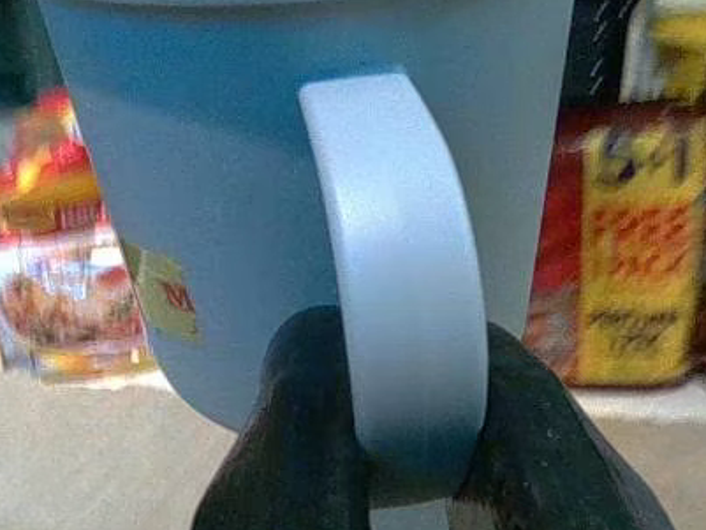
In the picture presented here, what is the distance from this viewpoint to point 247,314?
0.371 ft

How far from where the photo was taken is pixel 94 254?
36.7cm

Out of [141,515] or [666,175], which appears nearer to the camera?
[141,515]

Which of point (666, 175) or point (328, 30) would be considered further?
point (666, 175)

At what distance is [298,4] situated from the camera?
8.0cm

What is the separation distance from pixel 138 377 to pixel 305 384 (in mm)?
318

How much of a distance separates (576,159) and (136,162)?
0.805ft

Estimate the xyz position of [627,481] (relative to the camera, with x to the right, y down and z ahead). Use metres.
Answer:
(0.024, 0.019, 0.063)

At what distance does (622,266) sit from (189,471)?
204mm

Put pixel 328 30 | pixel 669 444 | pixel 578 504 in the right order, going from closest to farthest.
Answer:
pixel 578 504 < pixel 328 30 < pixel 669 444

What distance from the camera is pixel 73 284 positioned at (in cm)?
36.3

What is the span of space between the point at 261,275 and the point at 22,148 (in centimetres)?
31.9

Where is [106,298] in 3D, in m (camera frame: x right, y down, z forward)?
(-0.128, 0.018, 0.365)

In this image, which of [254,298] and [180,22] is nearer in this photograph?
[180,22]

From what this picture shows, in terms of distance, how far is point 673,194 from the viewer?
30.9 centimetres

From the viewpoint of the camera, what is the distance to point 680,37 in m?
0.391

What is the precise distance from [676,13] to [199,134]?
397 millimetres

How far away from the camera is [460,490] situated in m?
0.074

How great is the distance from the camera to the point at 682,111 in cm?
32.2

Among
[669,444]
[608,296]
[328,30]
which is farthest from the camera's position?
[608,296]

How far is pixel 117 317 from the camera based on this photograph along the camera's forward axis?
0.366 m

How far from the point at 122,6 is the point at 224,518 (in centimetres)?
6.2

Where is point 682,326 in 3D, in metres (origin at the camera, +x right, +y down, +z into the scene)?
(0.147, 0.028, 0.320)
